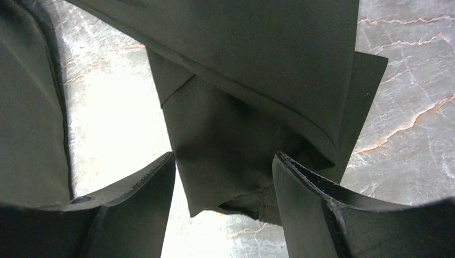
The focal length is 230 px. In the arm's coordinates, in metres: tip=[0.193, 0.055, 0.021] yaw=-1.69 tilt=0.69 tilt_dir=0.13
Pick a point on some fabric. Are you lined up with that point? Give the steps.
Fabric: at (35, 178)
Going straight down, the gripper lands at: (223, 155)
Error right in the image ≈ -0.175 m
Error up in the image ≈ -0.038 m
Image right, in the arm's axes = (cos(yaw), sin(yaw)) = (cos(-1.69), sin(-1.69)) = (-0.119, -0.993)
Image up, in the arm's axes = (-sin(yaw), cos(yaw)) = (0.993, -0.119)
Move = error right * image right + error up * image up = -0.175 * (-0.119, -0.993) + (-0.038) * (0.993, -0.119) = (-0.017, 0.178) m
New position = tip + move = (0.193, 0.055) + (-0.017, 0.178) = (0.176, 0.233) m
Length of the move = sqrt((-0.017)^2 + 0.178^2) = 0.179 m
Lined up (within 0.02 m)? 0.179 >= 0.02, so no
